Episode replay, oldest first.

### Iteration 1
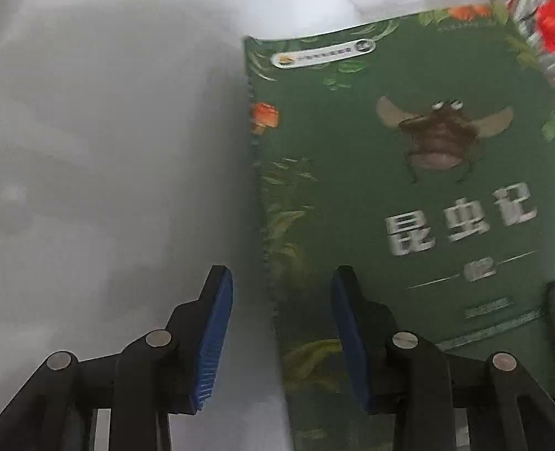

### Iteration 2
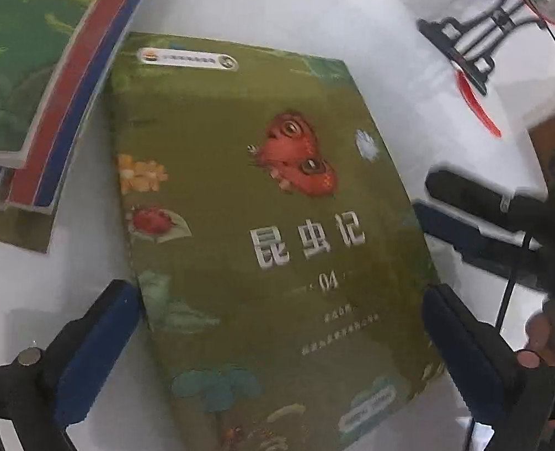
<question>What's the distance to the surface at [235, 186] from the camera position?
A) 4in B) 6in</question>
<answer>B</answer>
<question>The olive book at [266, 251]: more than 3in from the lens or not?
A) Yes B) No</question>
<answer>A</answer>
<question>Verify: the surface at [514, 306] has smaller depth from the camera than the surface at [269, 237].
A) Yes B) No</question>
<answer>B</answer>
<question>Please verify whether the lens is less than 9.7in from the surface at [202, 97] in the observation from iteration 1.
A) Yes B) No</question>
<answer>A</answer>
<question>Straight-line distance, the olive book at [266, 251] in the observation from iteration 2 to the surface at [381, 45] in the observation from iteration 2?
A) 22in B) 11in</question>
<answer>B</answer>
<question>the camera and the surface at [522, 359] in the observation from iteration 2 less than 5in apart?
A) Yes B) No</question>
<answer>A</answer>
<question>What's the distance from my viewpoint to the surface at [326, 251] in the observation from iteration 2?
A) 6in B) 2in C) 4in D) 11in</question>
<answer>A</answer>
